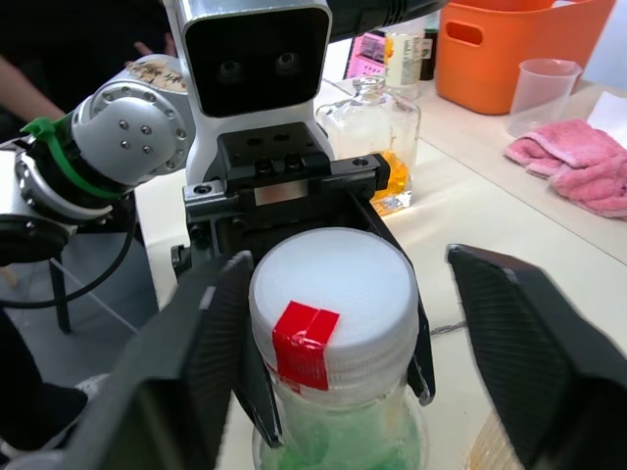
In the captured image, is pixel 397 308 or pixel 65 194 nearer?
pixel 397 308

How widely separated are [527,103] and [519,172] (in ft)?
0.381

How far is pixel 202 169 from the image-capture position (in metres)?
0.153

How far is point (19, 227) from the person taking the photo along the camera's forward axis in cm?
24.1

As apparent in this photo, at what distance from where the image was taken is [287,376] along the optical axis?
0.082m

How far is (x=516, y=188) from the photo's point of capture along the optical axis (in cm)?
45.3

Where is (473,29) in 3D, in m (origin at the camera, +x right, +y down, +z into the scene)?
(0.235, -0.297, 0.559)

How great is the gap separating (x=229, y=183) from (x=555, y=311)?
0.100m

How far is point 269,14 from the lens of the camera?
0.347ft

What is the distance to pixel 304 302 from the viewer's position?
8.4 cm

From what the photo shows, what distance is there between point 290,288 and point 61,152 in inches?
8.01

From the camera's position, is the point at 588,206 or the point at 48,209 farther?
the point at 588,206

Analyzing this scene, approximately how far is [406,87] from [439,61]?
66 mm

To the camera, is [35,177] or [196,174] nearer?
[196,174]

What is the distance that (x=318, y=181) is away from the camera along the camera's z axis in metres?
0.139

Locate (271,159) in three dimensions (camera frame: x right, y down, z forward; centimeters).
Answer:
(-1.5, -2.6, 13.7)

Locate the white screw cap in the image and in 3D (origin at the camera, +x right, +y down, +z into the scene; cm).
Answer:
[333,295], at (0.4, 1.4, 8.5)

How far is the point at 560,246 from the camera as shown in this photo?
0.374 metres
